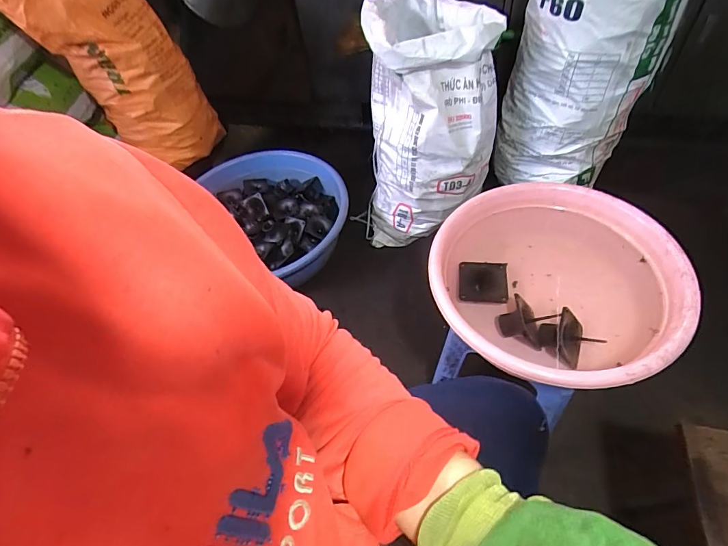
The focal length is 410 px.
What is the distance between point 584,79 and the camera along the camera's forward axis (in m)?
1.14

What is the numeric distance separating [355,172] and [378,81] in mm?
415

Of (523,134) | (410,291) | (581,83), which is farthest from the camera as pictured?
(410,291)

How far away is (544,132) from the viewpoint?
1283 millimetres

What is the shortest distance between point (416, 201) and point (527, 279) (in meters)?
0.60

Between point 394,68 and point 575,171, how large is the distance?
2.407 ft

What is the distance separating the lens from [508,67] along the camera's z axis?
163.3 centimetres

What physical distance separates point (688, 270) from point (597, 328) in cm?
17.2

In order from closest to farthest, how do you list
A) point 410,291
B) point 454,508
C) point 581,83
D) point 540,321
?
point 454,508
point 540,321
point 581,83
point 410,291

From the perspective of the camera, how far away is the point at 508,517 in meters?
0.23

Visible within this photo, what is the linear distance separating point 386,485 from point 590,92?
1.29m

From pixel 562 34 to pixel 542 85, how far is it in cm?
13.7

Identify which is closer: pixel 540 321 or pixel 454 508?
pixel 454 508

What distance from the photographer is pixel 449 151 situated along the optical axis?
3.937ft

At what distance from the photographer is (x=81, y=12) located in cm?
124.3

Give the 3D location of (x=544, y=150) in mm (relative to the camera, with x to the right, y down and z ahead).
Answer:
(588, -400, 1315)

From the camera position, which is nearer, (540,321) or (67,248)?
(67,248)

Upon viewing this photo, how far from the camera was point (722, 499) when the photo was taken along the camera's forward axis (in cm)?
59.2

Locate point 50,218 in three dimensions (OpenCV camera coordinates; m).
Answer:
(-0.112, -0.019, 0.148)

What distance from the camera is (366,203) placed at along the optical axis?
159.4 cm

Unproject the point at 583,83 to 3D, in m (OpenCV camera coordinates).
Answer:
(0.627, -0.541, 1.149)

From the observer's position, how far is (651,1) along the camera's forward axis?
0.99 m
